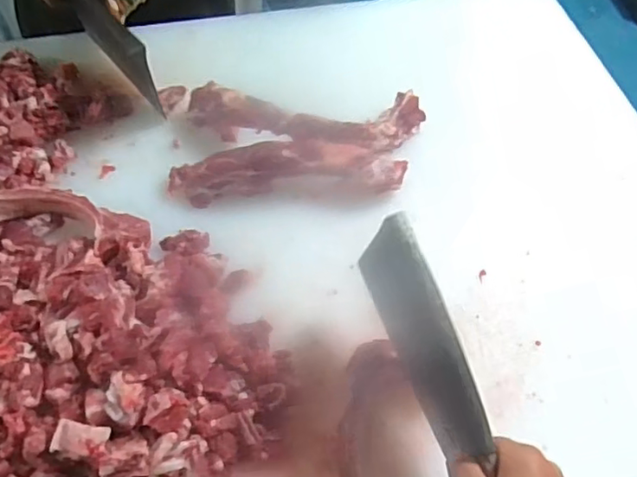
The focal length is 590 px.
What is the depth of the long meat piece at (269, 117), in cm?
73.4
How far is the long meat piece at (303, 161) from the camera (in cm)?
70.3
